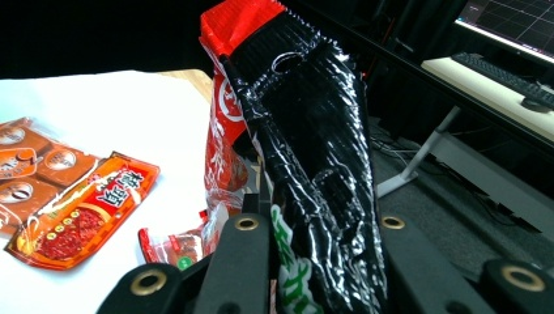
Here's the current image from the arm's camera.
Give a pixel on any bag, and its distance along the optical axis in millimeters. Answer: (307, 151), 76 millimetres
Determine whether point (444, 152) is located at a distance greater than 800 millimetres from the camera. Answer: yes
